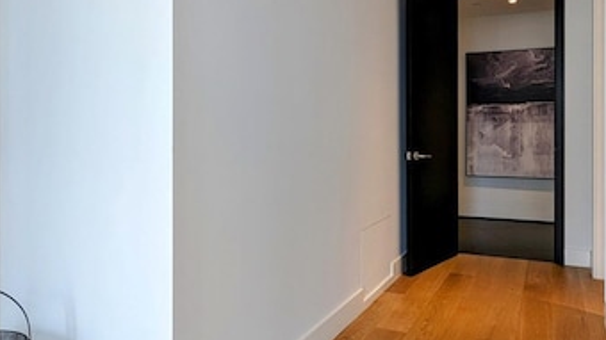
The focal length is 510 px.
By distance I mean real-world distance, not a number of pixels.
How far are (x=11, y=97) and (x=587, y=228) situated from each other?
4008 millimetres

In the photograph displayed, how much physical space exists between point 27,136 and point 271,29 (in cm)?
101

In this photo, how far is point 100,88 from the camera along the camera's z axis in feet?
5.66

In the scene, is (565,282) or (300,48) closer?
(300,48)

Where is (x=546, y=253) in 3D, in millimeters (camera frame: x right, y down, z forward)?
(2140, 724, 4481)

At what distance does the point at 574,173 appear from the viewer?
13.2 feet

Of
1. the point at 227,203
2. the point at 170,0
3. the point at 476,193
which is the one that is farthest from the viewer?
the point at 476,193

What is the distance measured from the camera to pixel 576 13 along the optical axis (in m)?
3.88

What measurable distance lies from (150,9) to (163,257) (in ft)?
2.55

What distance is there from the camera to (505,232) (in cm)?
539

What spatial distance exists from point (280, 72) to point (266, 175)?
450 millimetres

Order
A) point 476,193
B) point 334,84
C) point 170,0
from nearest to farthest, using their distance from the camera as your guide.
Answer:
point 170,0 < point 334,84 < point 476,193

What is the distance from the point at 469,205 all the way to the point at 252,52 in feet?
15.7

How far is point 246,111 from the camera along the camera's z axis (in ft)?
6.39

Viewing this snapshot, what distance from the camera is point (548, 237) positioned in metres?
5.11

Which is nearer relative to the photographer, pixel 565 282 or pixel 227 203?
pixel 227 203

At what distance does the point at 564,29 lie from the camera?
3924 millimetres

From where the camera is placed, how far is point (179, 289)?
166 centimetres

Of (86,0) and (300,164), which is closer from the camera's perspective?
(86,0)

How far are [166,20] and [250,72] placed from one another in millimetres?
457

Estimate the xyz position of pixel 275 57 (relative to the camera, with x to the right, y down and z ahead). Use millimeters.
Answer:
(-115, -478, 2124)

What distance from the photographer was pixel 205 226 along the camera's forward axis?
177 centimetres

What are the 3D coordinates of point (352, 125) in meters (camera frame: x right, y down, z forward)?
(0.29, -0.27, 2.95)
